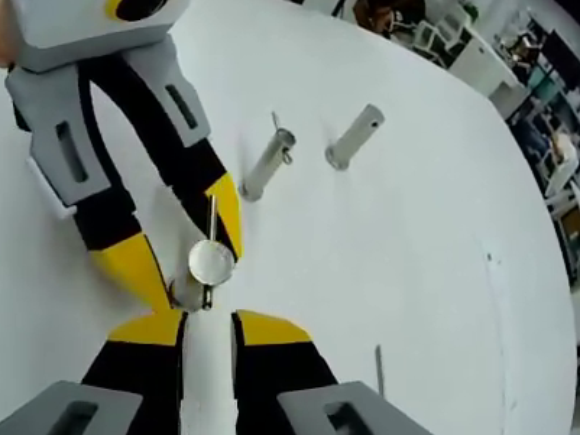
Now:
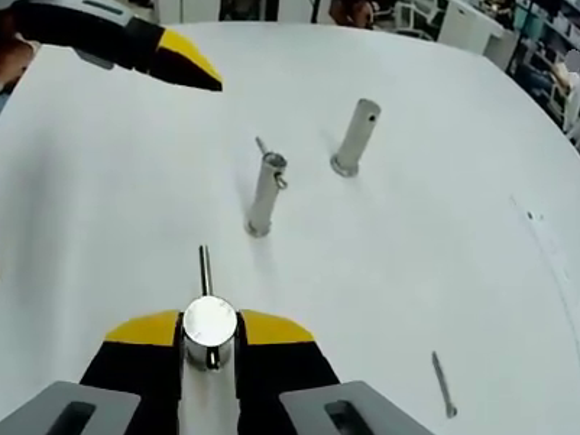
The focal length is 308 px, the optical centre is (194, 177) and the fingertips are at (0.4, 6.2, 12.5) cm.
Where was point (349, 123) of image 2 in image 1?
[352, 123]
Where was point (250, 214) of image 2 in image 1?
[247, 178]
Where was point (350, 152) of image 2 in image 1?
[346, 148]
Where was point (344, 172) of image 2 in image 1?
[336, 164]
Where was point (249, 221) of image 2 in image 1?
[243, 184]
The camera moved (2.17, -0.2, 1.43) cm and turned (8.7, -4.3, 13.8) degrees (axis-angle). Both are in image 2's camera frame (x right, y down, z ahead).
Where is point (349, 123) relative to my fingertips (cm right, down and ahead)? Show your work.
In image 1: (352, 123)
Lens distortion: too large to triangulate
Estimated depth ~ 21.5 cm
Right of the camera ~ 12.1 cm
Down from the camera ~ -4.2 cm
Offset = (right, down, depth) - fingertips = (12.1, -4.2, 21.5) - (0.4, 6.2, 12.5) = (11.7, -10.4, 9.0) cm
Between the fingers? no
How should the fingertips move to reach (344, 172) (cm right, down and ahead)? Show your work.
In image 1: (336, 164)
Lens distortion: too large to triangulate
Estimated depth ~ 23.4 cm
Right of the camera ~ 12.5 cm
Down from the camera ~ -0.4 cm
Offset = (right, down, depth) - fingertips = (12.5, -0.4, 23.4) - (0.4, 6.2, 12.5) = (12.1, -6.6, 10.9) cm
Between the fingers? no
